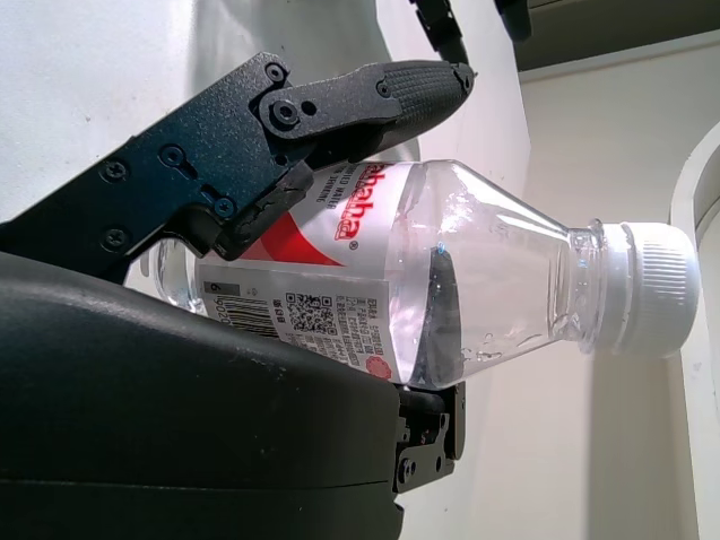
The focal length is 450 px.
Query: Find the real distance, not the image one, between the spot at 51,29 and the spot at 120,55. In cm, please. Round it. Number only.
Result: 2
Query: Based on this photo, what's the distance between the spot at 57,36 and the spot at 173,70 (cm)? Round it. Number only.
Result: 5
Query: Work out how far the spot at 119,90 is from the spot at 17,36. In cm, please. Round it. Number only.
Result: 3
